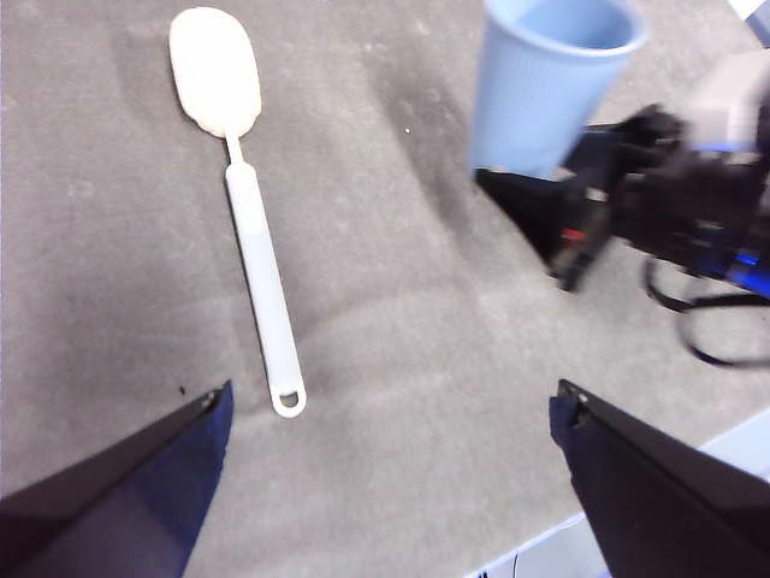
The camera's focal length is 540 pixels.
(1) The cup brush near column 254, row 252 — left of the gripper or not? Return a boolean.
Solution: True
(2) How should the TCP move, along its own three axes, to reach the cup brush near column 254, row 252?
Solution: Left by 0.087 metres, down by 0.025 metres and forward by 0.210 metres
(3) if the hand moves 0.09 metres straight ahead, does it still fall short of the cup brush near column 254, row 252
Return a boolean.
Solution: True
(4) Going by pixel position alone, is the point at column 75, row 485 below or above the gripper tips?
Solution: Below
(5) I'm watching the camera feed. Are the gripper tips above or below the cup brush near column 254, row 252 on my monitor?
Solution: Below
